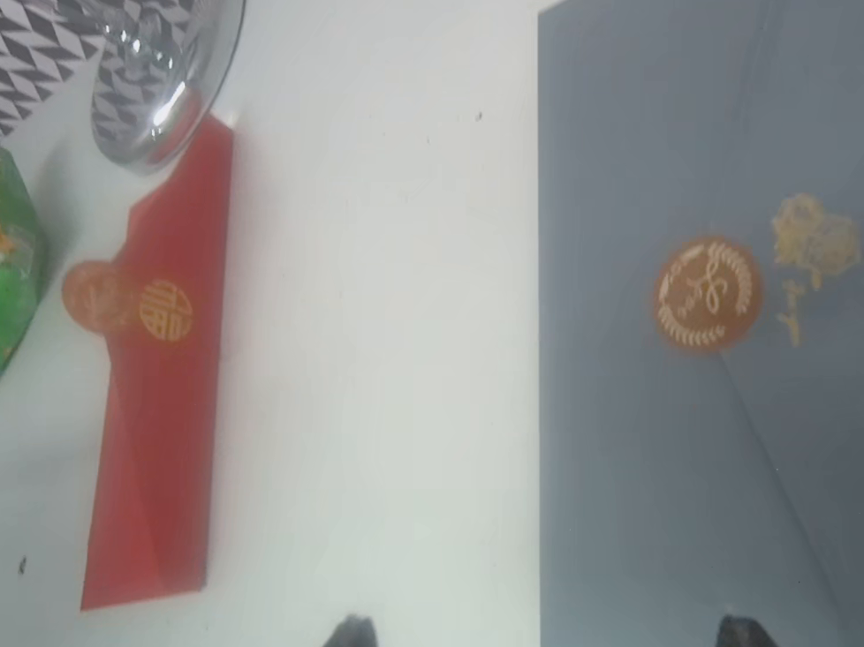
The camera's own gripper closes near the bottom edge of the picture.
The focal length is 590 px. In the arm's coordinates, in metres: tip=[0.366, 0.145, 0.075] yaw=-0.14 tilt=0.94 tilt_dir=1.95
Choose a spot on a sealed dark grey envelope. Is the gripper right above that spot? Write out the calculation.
Sealed dark grey envelope: at (768, 304)
Spot straight below the gripper: (656, 602)
Offset right in the picture: about 0.033 m
Offset up in the picture: about 0.065 m
Picture right, in the arm's axes = (cos(yaw), sin(yaw)) = (cos(-0.14), sin(-0.14)) = (0.990, -0.140)
Picture up, in the arm's axes = (-sin(yaw), cos(yaw)) = (0.140, 0.990)
Move = offset right * picture right + offset up * picture up = 0.033 * (0.990, -0.140) + 0.065 * (0.140, 0.990) = (0.042, 0.060) m
Target = tip + move = (0.366, 0.145) + (0.042, 0.060) = (0.408, 0.205) m
Length of the move = sqrt(0.042^2 + 0.060^2) = 0.073 m
Lined up (within 0.02 m)? 0.073 >= 0.02, so no
